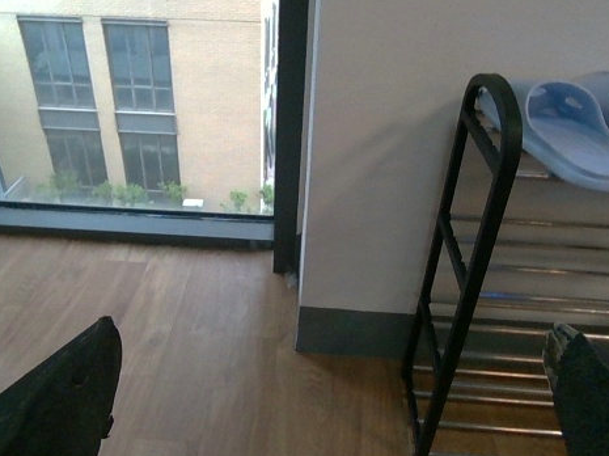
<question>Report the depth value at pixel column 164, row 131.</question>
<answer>1.18 meters</answer>
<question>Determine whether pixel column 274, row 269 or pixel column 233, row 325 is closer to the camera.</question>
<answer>pixel column 233, row 325</answer>
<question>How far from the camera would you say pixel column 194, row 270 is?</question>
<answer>1.12 meters</answer>
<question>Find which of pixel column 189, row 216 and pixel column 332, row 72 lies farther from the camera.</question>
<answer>pixel column 189, row 216</answer>
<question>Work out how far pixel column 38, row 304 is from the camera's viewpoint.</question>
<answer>1.01 meters</answer>
